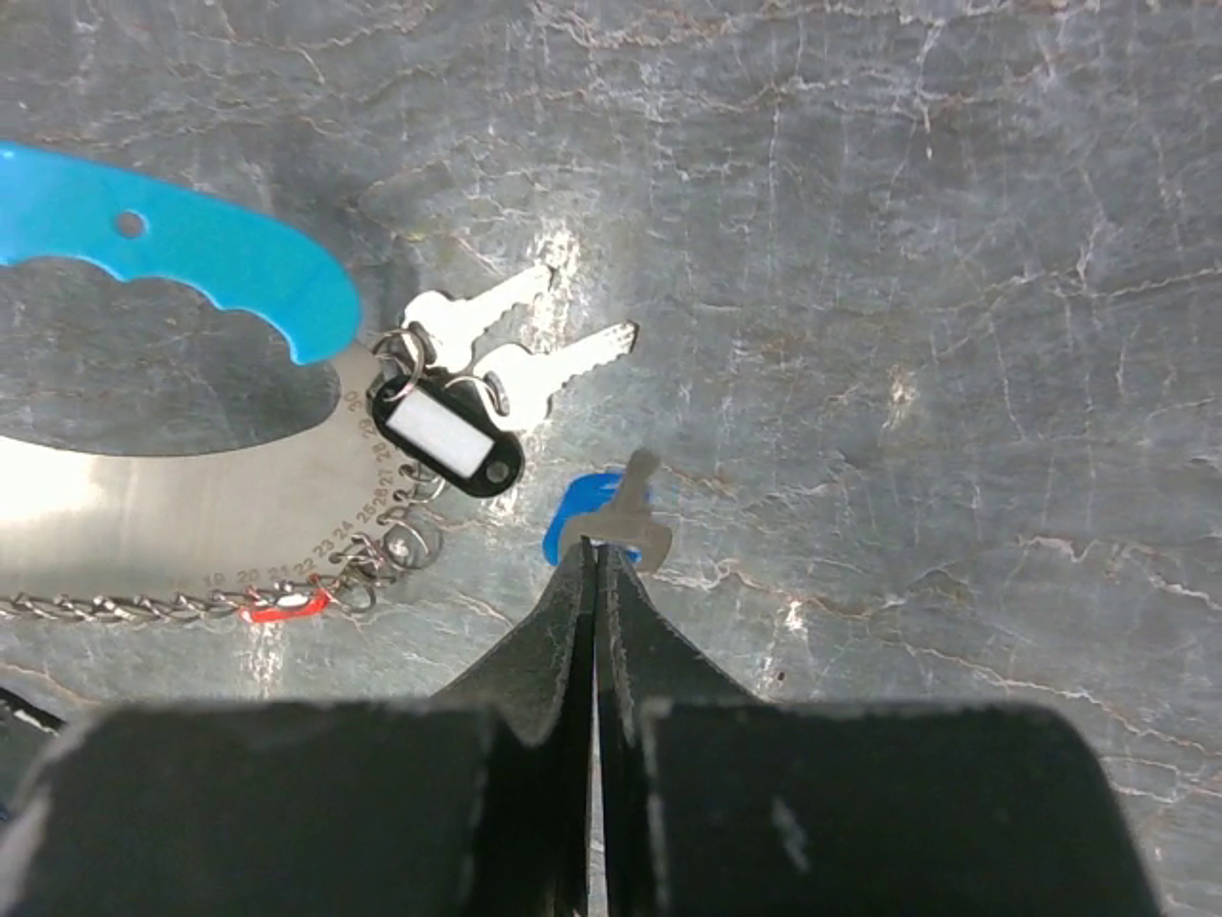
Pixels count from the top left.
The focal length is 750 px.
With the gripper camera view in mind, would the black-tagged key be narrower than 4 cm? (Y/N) Y.
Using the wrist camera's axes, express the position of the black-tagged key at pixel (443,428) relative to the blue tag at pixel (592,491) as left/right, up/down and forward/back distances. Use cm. 4.4 cm left, 1.9 cm up, 0.1 cm back.
